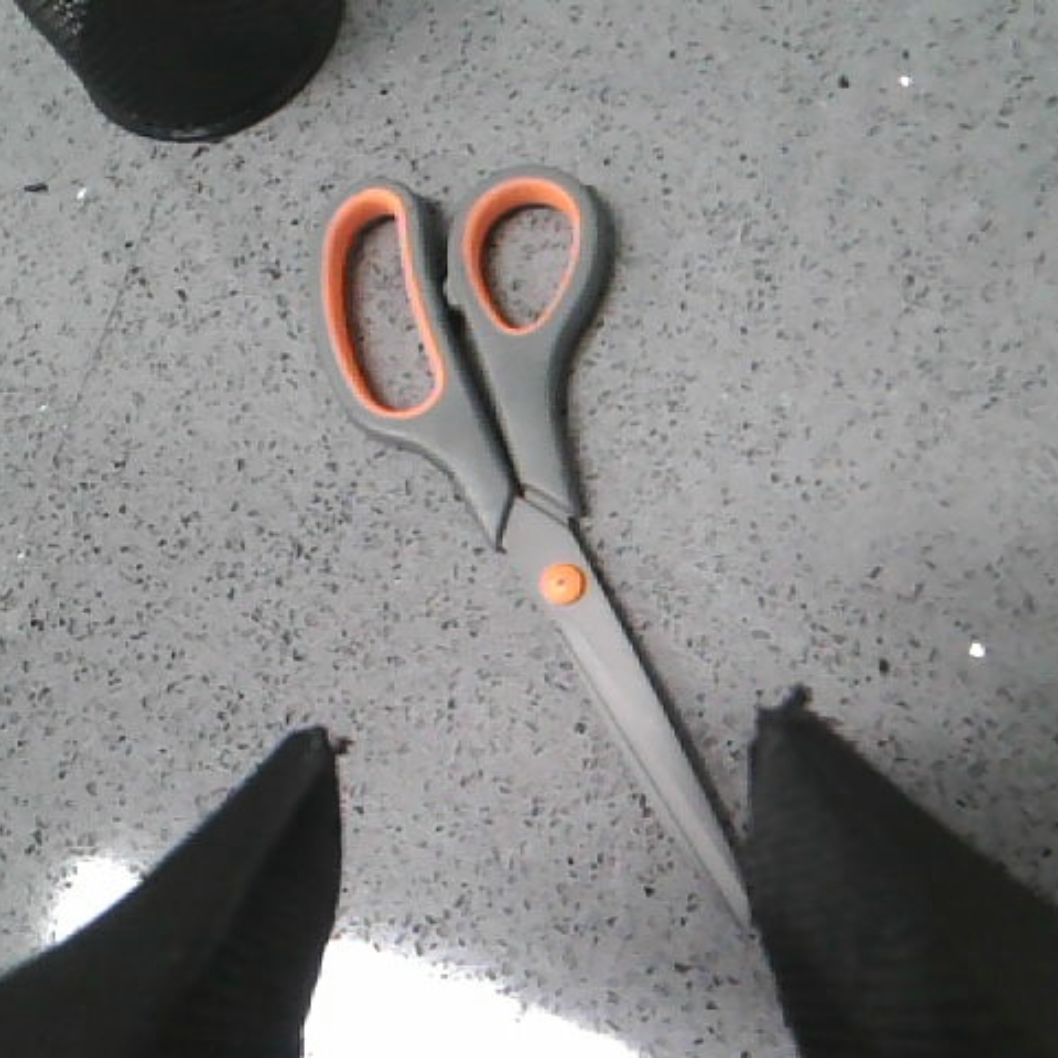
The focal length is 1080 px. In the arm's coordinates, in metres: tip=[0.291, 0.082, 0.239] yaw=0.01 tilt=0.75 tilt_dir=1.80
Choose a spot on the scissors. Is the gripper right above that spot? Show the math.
Scissors: at (490, 406)
Spot straight below the gripper: (677, 858)
Error right in the image: about -0.037 m
Error up in the image: about 0.107 m
Image right, in the arm's axes = (cos(yaw), sin(yaw)) = (cos(0.01), sin(0.01)) = (1.000, 0.010)
Image up, in the arm's axes = (-sin(yaw), cos(yaw)) = (-0.010, 1.000)
Move = error right * image right + error up * image up = -0.037 * (1.000, 0.010) + 0.107 * (-0.010, 1.000) = (-0.038, 0.107) m
New position = tip + move = (0.291, 0.082) + (-0.038, 0.107) = (0.253, 0.189) m
Distance to move = sqrt((-0.038)^2 + 0.107^2) = 0.114 m
Lined up (within 0.02 m)? 0.114 >= 0.02, so no
